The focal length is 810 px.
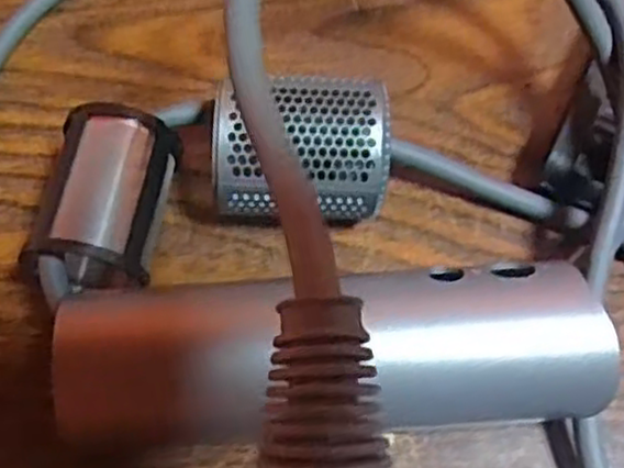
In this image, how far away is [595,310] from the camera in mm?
185

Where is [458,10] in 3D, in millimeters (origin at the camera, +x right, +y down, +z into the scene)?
(48, -74, 267)

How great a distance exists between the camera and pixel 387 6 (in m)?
0.265

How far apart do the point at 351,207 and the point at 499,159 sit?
5.9 cm

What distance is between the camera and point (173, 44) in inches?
10.08

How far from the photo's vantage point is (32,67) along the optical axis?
25.0cm

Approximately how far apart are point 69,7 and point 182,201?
80 millimetres

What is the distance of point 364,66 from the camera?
0.837 ft

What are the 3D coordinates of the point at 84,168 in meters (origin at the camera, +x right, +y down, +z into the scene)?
(-0.058, -0.017, 0.203)

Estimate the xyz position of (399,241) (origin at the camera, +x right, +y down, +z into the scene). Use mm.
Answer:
(25, 2, 232)

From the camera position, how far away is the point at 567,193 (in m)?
0.228

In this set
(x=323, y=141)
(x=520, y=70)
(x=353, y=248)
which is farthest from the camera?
(x=520, y=70)

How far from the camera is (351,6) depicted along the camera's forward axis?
26.5 cm

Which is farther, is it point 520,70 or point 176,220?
point 520,70

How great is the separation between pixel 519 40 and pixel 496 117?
31 millimetres

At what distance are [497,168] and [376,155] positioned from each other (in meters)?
0.055

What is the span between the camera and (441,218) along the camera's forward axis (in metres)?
0.235

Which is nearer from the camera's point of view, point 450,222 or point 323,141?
point 323,141

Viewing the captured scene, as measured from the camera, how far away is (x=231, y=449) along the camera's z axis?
20.8 centimetres

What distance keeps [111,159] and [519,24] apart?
0.141 meters

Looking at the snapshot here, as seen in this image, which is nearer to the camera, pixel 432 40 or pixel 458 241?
pixel 458 241

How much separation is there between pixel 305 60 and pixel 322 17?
0.018 m

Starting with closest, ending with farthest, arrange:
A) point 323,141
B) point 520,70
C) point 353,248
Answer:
point 323,141 → point 353,248 → point 520,70
